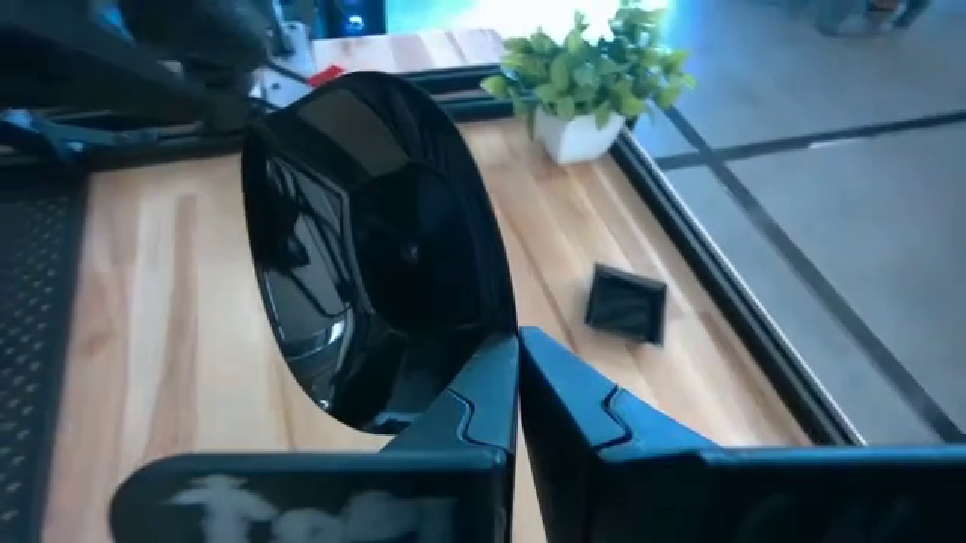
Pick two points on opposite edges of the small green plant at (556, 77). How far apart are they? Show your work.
True size: about 15.5 cm
Edge pixels: (494, 94), (669, 48)
Size in the image = sqrt((669 - 494)^2 + (94 - 48)^2) = 181 px
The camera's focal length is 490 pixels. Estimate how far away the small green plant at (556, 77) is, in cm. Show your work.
Distance = focal length * true size / size in the image = 490 * 15.5 / 181 = 42.0 cm
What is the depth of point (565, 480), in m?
0.07
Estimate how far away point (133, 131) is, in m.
0.43
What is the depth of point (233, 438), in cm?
31.4
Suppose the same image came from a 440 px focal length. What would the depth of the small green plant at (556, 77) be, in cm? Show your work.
Distance = focal length * true size / size in the image = 440 * 15.5 / 181 = 37.7 cm
